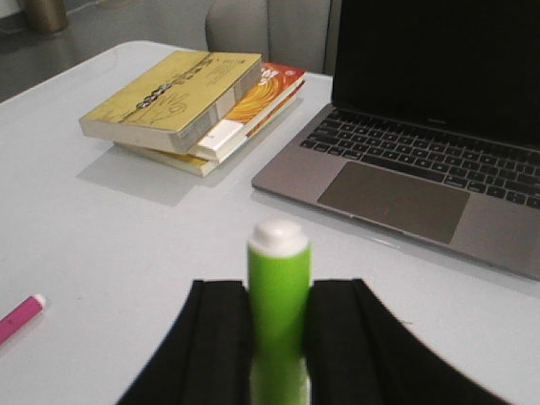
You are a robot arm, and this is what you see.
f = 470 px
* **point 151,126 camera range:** 521 millimetres.
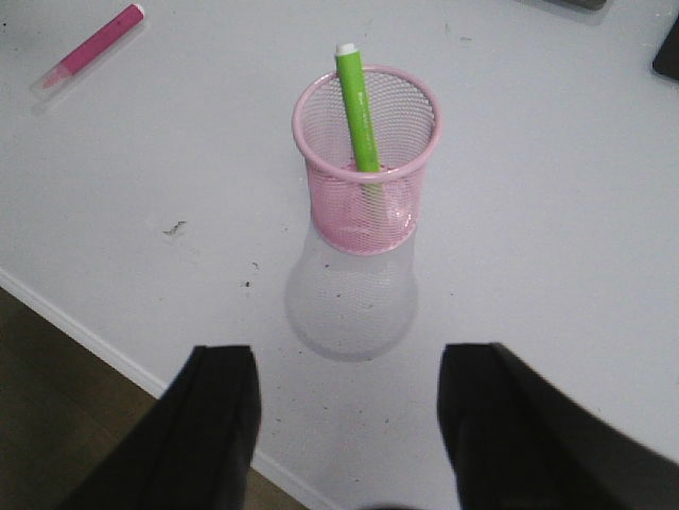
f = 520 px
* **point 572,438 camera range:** 79 millimetres.
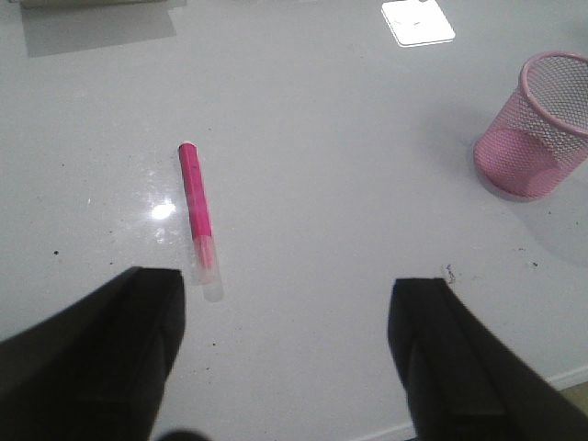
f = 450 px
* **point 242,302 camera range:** 345 millimetres.
